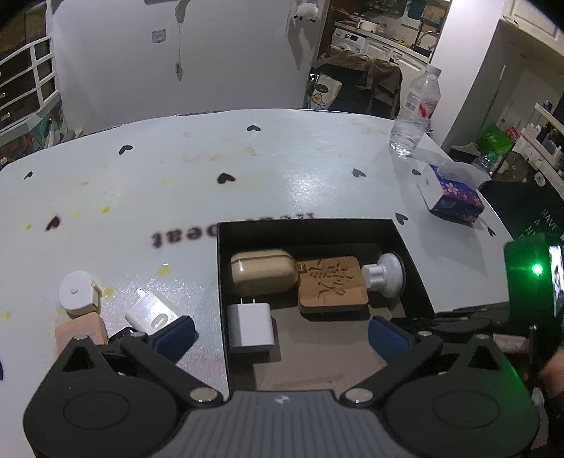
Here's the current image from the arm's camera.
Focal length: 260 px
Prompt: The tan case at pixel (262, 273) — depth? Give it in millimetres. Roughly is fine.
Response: 250 millimetres

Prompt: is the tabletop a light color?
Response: Yes, the tabletop is white.

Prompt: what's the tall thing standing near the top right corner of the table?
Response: a clear plastic bottle

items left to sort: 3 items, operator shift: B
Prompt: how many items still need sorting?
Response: 3 items

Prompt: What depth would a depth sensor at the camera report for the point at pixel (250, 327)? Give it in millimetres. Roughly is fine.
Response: 230 millimetres

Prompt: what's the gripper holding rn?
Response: nothing that I can see

